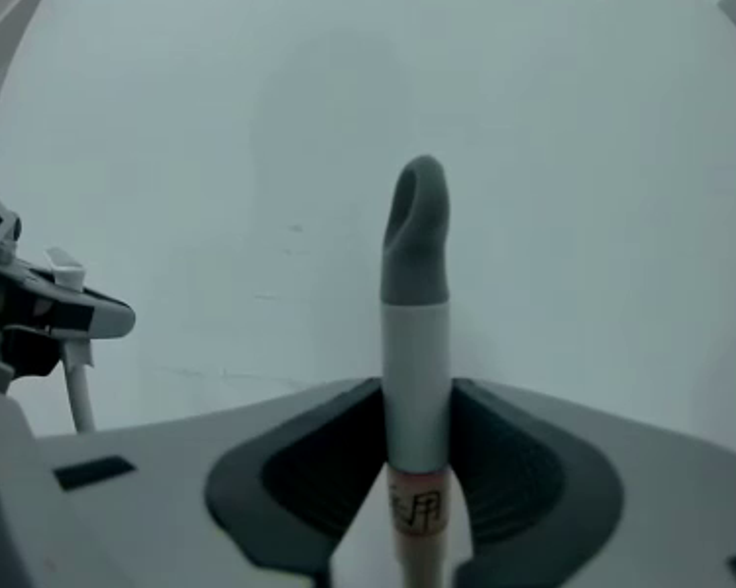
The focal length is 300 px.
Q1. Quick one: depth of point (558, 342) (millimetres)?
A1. Estimated at 330 mm.

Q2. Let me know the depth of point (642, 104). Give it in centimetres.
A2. About 26.2 cm from the camera.

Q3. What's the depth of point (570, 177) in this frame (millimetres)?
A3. Depth: 302 mm.

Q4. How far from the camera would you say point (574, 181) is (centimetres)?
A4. Roughly 30.1 cm.

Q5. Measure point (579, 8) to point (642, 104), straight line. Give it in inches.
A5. Around 7.7 in.

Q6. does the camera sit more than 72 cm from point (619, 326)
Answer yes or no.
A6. no

